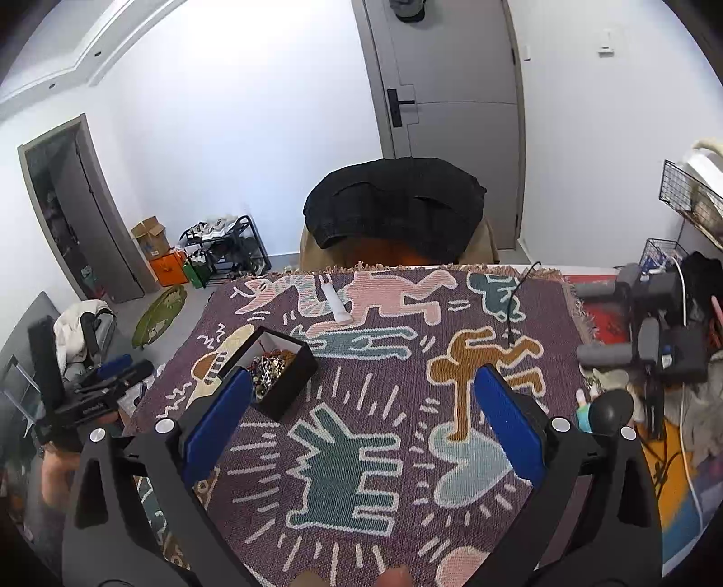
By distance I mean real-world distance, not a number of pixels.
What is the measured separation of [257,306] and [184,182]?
6.268ft

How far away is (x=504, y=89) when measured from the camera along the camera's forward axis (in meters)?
1.127

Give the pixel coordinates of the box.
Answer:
[289,384]

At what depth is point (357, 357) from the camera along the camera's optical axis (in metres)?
0.427

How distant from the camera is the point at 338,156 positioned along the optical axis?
5.191ft

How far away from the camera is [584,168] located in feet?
2.506

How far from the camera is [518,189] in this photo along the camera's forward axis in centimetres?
151.4

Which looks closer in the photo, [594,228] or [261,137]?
[594,228]

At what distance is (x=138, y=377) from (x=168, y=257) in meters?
2.549

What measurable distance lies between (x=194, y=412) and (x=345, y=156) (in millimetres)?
1732

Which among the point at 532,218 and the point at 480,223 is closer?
the point at 480,223

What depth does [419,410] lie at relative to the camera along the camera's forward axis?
0.338 metres

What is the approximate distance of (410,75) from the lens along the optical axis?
1186 millimetres

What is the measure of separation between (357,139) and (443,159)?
532 mm

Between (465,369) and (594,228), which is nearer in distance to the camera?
(465,369)

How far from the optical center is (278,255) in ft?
7.058

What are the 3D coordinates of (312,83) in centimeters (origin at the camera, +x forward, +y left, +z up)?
(128.5, 29.5, 120.9)

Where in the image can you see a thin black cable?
(508, 321)

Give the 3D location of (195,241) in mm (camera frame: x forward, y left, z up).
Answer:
(1818, 1263, 362)
